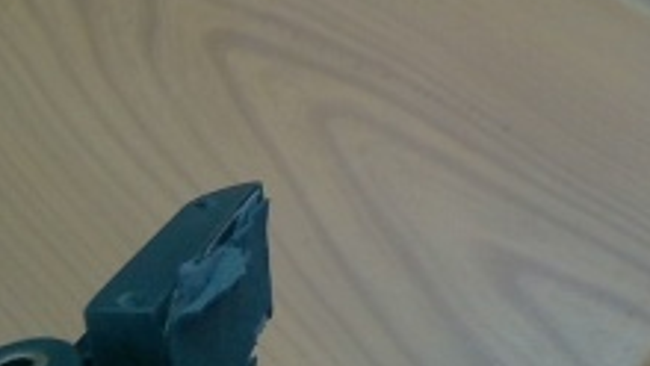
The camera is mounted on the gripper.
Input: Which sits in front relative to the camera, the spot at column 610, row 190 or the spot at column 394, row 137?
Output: The spot at column 610, row 190
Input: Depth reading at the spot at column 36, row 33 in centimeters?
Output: 28.2 cm
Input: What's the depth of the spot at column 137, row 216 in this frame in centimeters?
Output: 21.5 cm
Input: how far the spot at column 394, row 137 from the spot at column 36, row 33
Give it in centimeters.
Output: 16.2 cm
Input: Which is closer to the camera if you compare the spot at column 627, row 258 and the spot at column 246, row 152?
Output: The spot at column 627, row 258
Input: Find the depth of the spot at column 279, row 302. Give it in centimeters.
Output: 18.6 cm
